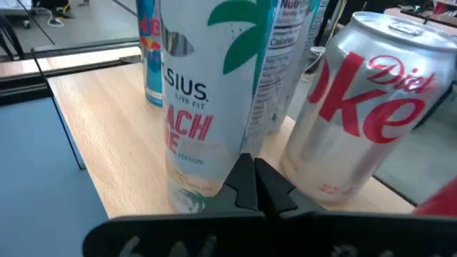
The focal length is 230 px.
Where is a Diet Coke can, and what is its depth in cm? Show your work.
Position in the image: (357, 114)
Opposite edges: (320, 64), (404, 137)
Span in pixels = √((404 − 320)² + (137 − 64)²) = 111 px
Physical span ≈ 6.4 cm
Distance from the camera = focal length × physical span / span in pixels = 230 × 6.4 / 111 = 13.3 cm
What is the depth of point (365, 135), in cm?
13.0
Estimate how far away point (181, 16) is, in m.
0.073
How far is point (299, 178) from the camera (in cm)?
17.0
